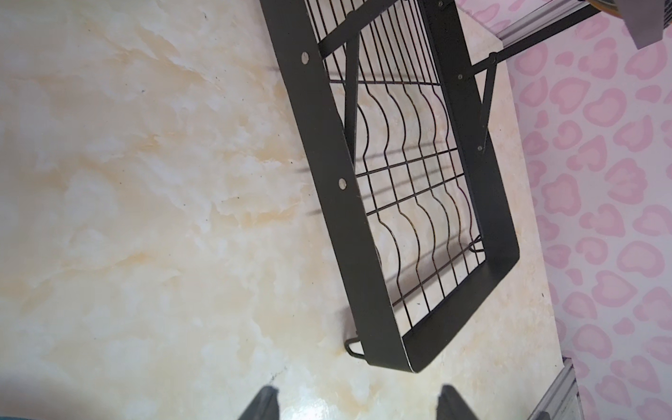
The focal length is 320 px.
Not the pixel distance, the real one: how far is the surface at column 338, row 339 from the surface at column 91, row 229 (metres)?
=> ~0.205 metres
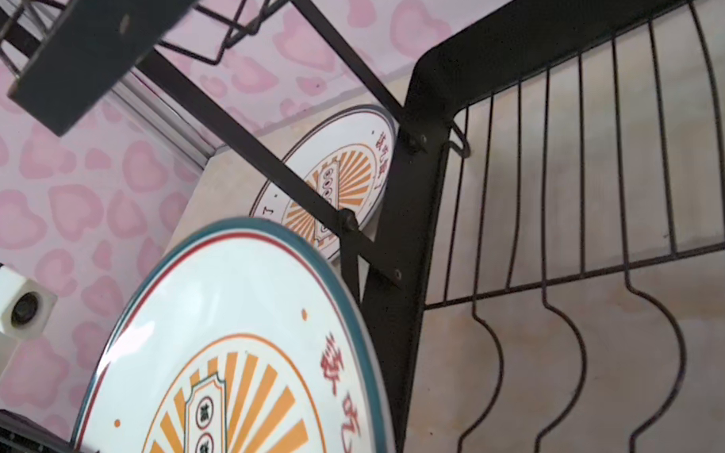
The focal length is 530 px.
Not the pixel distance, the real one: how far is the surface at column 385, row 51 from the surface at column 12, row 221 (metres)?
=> ~0.493 metres
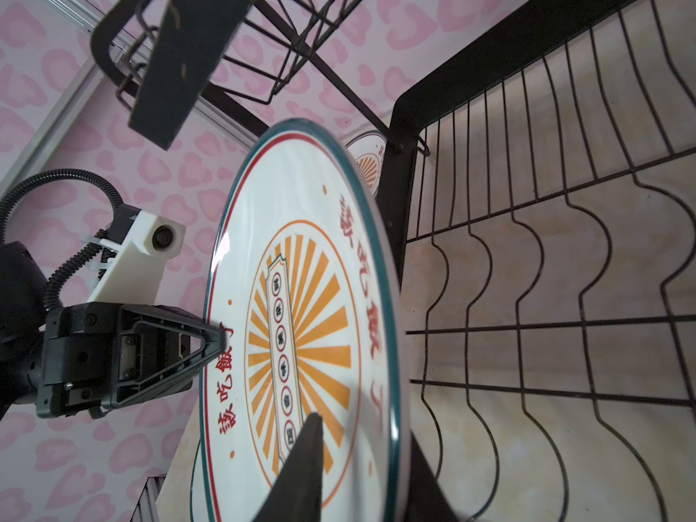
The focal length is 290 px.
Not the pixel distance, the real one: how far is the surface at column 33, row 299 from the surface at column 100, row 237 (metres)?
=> ~0.064 metres
